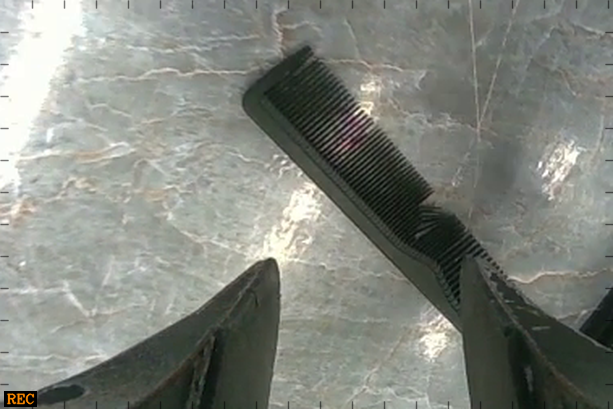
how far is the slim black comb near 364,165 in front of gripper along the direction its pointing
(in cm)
5.9 cm forward.
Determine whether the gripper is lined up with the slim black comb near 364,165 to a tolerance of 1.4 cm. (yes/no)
no
